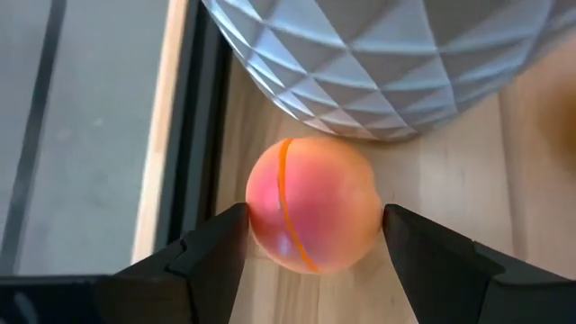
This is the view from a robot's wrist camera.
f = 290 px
[request] How far are pixel x=400, y=111 and the pink-orange peach ball seen at x=312, y=214 from each other? (Unit: cm) Answer in JSON.
[reply] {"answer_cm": 4}
[request] camera to the white faceted plant pot seen at x=396, y=63 distance pls
(Unit: cm) Answer in JSON.
[reply] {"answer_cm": 6}
[request] Along the viewing direction, how far away is the pink-orange peach ball seen at x=312, y=214? (Unit: cm) Answer in JSON.
[reply] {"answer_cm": 10}
[request] At what distance from the camera does pixel x=273, y=249 appear? (Unit: cm) Answer in JSON.
[reply] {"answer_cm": 10}
